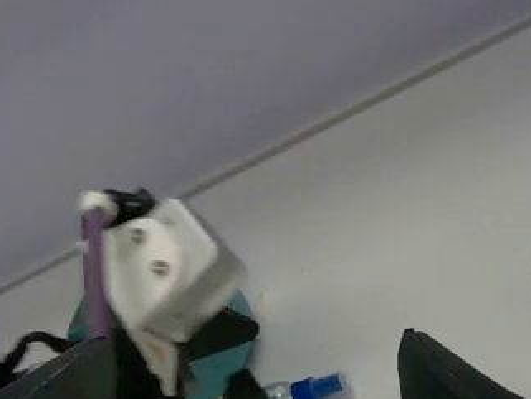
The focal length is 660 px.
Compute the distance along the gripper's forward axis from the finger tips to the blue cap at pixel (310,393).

15.7 cm

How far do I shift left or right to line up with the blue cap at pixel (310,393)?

3.0 cm to the right

